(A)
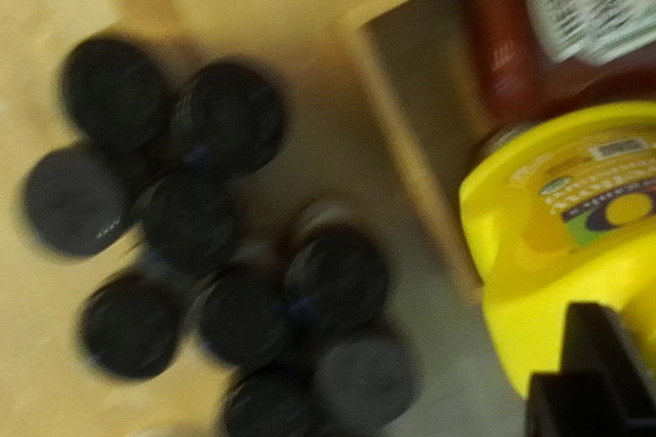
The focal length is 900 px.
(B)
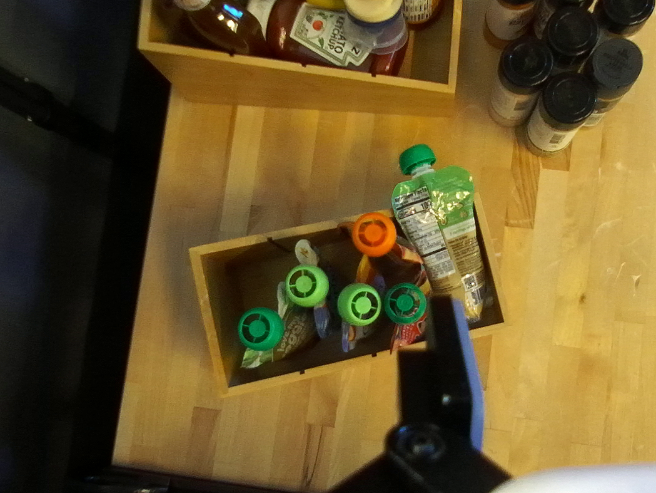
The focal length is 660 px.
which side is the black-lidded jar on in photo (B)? right
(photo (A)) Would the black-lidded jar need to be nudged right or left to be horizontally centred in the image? right
